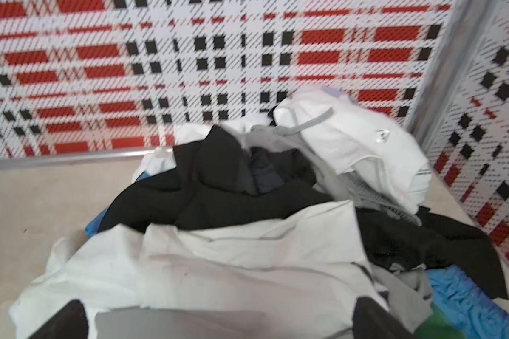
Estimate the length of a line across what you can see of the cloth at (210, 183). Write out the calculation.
Actual span ≈ 9.2 cm
Edge pixels: (205, 138), (216, 227)
Apparent span = √((216 - 205)² + (227 - 138)²) = 90 px
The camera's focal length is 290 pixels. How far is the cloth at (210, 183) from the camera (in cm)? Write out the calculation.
Depth = focal length · actual span / apparent span = 290 · 9.2 / 90 = 29.6 cm
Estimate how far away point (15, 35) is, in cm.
43.6
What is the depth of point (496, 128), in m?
0.404
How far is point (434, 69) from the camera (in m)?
0.470
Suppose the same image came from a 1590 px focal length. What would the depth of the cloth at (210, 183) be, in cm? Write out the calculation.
Depth = focal length · actual span / apparent span = 1590 · 9.2 / 90 = 162.5 cm
